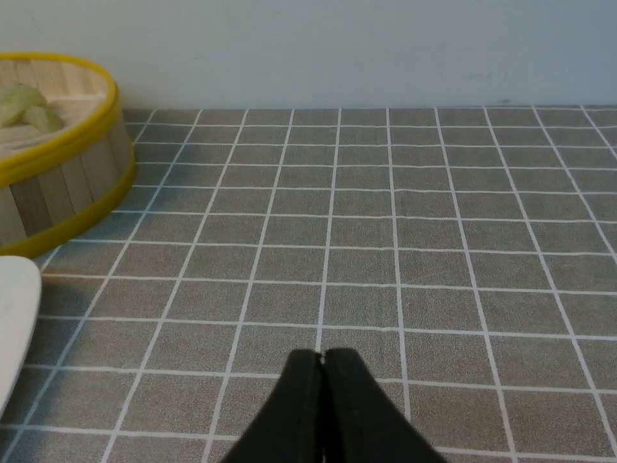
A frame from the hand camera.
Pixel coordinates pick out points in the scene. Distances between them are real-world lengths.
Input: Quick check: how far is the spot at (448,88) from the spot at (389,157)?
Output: About 0.128 meters.
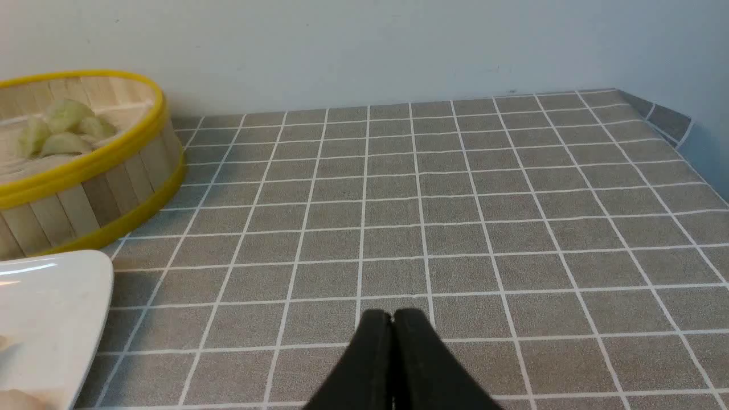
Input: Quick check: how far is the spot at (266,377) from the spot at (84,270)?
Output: About 0.159 meters.
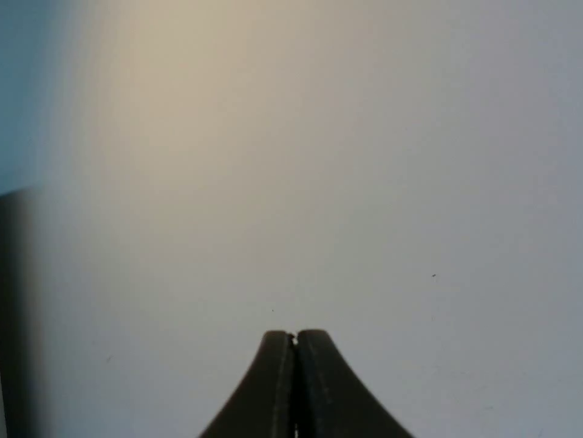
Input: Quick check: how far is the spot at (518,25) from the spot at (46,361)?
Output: About 0.404 meters.
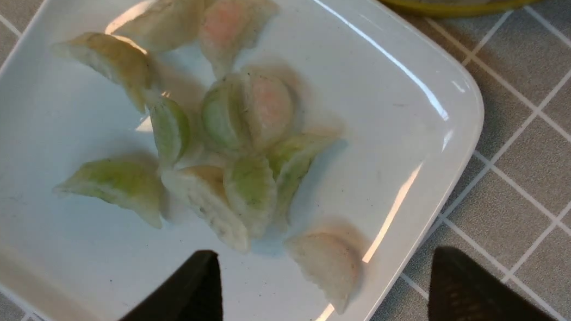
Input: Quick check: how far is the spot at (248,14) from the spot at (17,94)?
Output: About 0.140 meters.
